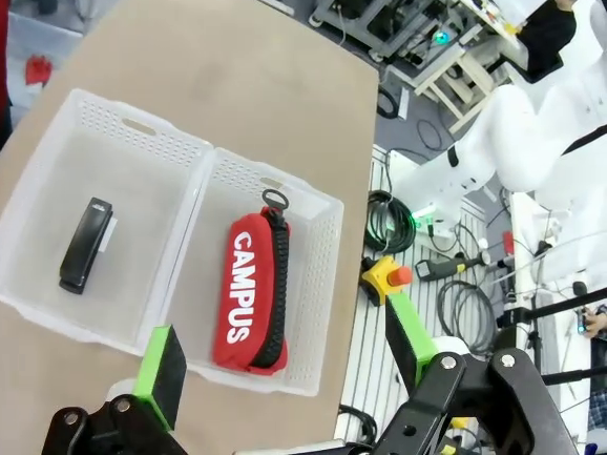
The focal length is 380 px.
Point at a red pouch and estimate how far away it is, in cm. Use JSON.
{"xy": [251, 345], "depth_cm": 42.2}
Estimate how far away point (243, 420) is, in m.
0.456
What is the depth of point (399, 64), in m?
2.616
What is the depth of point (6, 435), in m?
0.316
